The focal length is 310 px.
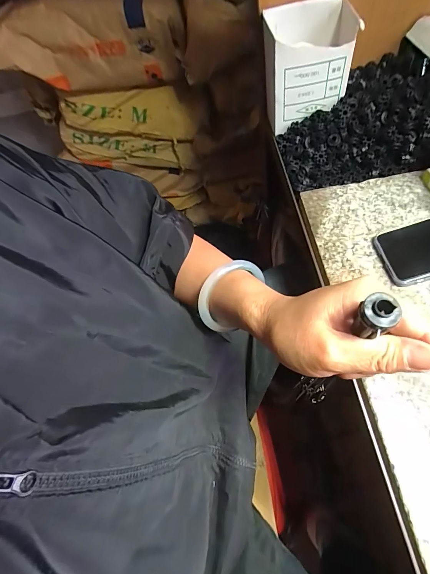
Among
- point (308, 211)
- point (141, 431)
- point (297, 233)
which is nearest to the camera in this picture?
point (141, 431)

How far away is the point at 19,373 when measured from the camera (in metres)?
0.183

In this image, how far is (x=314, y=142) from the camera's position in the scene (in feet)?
1.500

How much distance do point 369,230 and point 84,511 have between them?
1.277ft

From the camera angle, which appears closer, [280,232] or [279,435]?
[280,232]

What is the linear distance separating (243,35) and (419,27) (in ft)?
1.446

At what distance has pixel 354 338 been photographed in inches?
6.41

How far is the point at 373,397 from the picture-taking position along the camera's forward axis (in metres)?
0.284

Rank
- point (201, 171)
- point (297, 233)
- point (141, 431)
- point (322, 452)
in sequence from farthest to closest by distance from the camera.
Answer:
point (201, 171)
point (322, 452)
point (297, 233)
point (141, 431)

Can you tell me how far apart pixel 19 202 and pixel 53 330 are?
0.077 metres

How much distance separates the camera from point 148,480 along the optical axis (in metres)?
0.227

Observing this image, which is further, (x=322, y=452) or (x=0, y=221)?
(x=322, y=452)

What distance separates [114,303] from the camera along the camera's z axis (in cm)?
22.9

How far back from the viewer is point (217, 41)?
2.572 ft

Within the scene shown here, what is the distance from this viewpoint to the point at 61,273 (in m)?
0.206

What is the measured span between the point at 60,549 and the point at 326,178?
483mm

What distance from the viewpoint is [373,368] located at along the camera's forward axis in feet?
0.525

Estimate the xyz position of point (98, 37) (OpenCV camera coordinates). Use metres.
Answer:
(-0.287, -0.630, 0.793)

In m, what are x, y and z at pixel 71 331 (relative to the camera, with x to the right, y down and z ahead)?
(-0.088, 0.027, 0.204)

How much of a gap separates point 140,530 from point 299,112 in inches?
21.63

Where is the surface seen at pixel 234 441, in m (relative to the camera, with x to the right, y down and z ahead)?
(0.025, 0.170, 0.343)

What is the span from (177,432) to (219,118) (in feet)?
3.233

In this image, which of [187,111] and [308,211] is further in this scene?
[187,111]
